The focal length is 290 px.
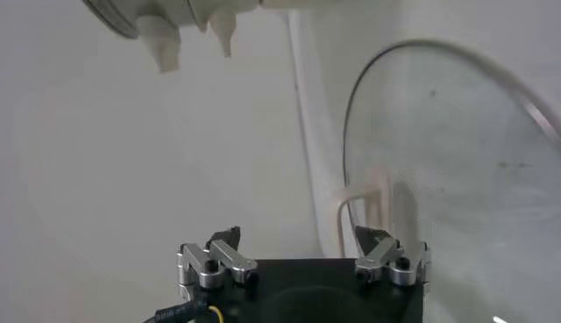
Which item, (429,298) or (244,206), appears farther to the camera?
(244,206)

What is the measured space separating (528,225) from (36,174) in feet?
2.382

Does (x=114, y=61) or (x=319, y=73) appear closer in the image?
(x=319, y=73)

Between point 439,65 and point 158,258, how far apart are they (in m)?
0.628

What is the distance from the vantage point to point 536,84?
12.6cm

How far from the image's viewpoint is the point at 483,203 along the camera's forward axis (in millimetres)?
167

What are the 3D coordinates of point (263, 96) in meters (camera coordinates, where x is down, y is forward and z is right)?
(-0.134, 0.578, -0.040)

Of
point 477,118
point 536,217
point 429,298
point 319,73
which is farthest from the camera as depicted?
point 319,73

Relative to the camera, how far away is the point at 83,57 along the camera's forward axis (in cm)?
52.0

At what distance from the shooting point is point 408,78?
0.695ft

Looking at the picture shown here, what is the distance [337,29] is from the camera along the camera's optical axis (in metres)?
0.319

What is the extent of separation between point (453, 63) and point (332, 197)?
0.322 metres

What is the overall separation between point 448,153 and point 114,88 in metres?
0.568

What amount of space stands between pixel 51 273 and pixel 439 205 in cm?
73.7

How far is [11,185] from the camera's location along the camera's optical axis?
1.804 feet

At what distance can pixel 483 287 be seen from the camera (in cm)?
17.9

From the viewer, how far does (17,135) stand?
1.750 feet

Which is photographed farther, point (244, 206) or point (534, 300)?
point (244, 206)

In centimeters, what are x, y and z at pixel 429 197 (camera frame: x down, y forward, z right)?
(2.5, 21.7, 11.0)

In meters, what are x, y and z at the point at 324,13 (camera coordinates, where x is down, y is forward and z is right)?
(-0.185, 0.352, 0.051)

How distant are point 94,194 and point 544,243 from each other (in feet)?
2.187

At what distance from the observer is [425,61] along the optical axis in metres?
0.190

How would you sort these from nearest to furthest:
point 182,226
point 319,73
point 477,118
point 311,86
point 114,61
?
point 477,118, point 319,73, point 311,86, point 114,61, point 182,226
